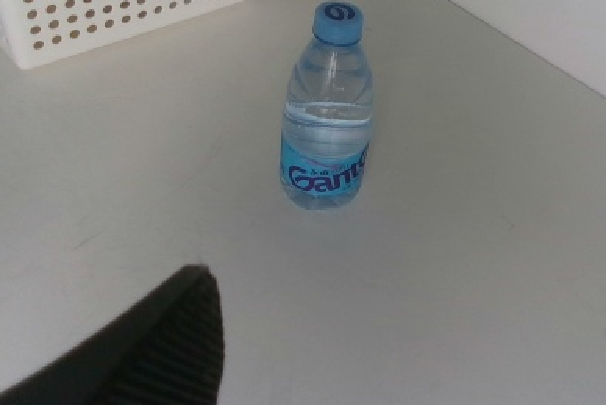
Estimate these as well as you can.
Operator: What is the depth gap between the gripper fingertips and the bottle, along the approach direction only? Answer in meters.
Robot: 0.338
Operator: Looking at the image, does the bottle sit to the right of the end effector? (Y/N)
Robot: N.
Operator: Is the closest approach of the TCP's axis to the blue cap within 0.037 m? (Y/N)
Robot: N.
